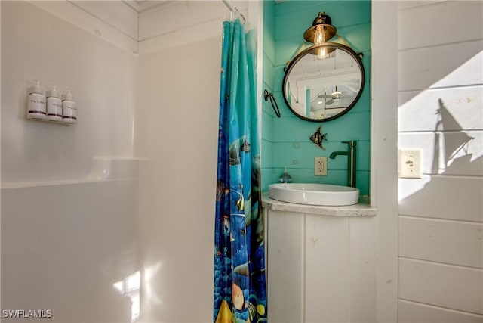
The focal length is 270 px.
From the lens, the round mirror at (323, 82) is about 1535 mm away.
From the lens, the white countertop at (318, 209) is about 1144 mm away.
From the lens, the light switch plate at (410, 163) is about 1118 mm away.
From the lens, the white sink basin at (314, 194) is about 1176 mm away.
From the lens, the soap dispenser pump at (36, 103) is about 1178 mm away.
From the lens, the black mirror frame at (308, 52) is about 1553 mm away.
